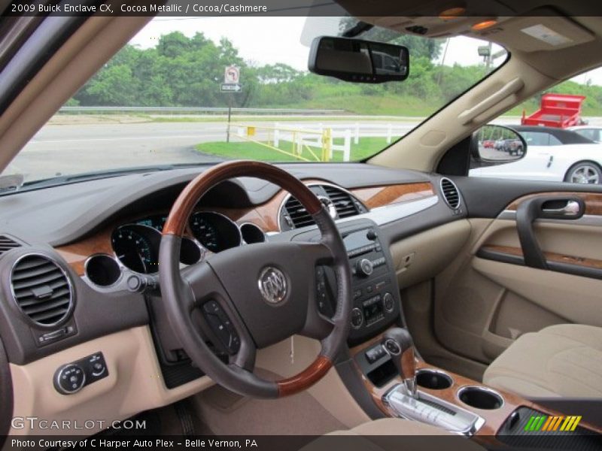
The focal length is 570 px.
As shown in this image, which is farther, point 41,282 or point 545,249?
point 545,249

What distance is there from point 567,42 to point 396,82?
76 centimetres

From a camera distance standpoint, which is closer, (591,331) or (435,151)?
(591,331)

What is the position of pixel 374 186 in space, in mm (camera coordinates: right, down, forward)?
(382, -205, 2947)

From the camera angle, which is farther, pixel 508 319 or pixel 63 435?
pixel 508 319

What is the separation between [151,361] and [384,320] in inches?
41.3

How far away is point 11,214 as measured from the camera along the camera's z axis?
1.78 metres

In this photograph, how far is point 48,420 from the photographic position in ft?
5.04

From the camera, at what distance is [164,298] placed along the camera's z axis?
4.44 ft

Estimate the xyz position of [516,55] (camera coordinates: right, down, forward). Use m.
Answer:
(1.04, -0.82, 2.74)

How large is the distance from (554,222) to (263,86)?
1.76m

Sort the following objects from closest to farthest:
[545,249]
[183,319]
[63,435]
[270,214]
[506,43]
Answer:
[183,319], [63,435], [270,214], [506,43], [545,249]

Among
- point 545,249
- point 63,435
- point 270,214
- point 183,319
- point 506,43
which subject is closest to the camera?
point 183,319

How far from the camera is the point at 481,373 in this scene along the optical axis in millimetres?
3072

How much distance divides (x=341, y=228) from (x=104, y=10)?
1552 mm

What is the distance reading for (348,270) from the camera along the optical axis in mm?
1728

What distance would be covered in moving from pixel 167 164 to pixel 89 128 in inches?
24.1

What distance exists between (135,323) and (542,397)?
4.73 feet

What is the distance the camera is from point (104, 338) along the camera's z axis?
160 cm

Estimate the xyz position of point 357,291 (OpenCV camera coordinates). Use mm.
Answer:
(224, 259, 2230)

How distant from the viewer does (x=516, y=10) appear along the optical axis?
2.11 m

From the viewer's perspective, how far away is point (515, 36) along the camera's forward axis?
2.46m

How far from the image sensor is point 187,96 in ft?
6.52
